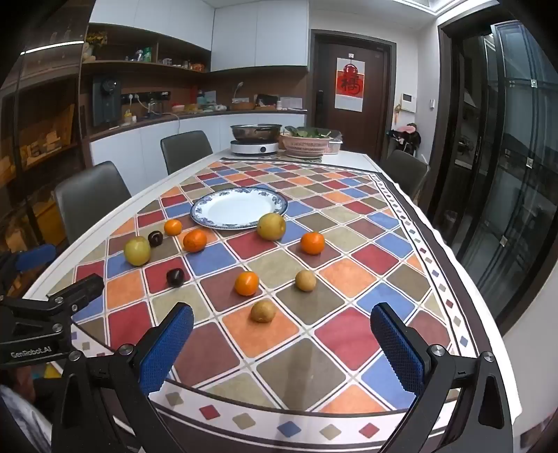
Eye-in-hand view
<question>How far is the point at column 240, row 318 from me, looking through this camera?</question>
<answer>about 241 millimetres</answer>
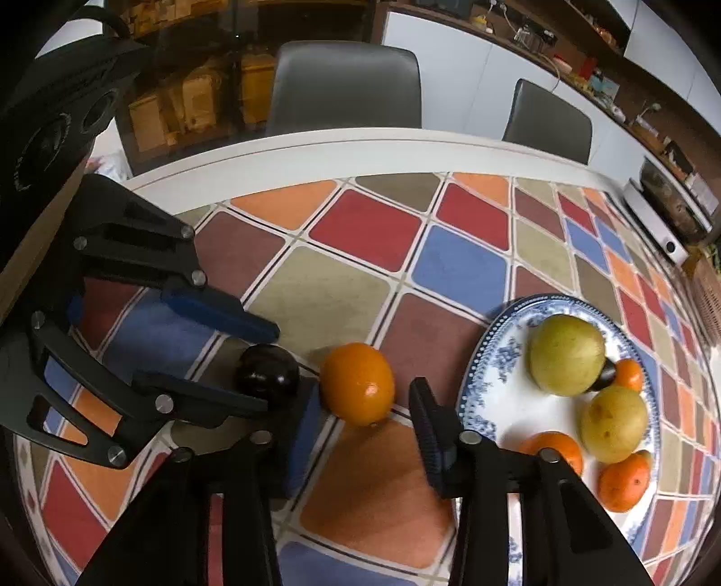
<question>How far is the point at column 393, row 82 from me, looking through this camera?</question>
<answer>about 516 millimetres</answer>
